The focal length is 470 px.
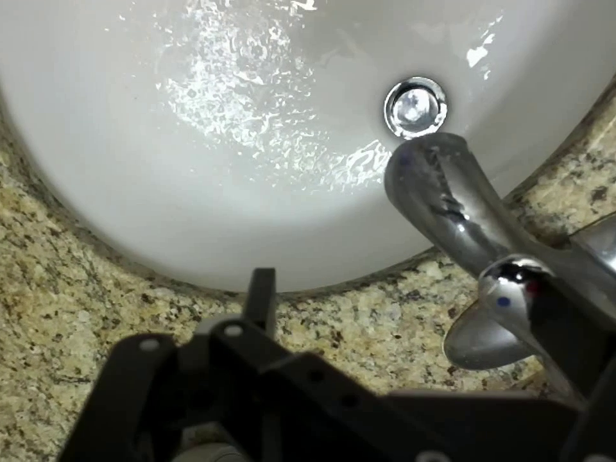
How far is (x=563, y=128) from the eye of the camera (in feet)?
0.879

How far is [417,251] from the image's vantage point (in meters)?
0.309

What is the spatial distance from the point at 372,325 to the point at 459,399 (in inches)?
8.98

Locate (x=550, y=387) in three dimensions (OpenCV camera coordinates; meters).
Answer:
(0.157, 0.101, 0.300)

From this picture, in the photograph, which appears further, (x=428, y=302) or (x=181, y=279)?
(x=181, y=279)

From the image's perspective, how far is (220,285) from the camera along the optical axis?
0.351 metres

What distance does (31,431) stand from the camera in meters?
0.425

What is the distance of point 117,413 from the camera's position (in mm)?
86

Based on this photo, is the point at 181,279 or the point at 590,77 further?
the point at 181,279

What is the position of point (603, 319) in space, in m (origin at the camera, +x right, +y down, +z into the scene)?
(0.080, 0.024, 0.125)

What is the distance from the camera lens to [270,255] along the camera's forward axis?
352mm

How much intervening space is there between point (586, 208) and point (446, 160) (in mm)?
121

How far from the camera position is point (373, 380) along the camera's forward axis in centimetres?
34.1

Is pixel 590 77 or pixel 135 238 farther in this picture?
pixel 135 238

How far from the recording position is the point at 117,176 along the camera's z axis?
0.353 meters

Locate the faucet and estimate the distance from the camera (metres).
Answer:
(488, 238), 0.197 metres

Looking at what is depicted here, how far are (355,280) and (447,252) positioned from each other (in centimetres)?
11.8

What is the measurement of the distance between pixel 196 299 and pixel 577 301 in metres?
0.258
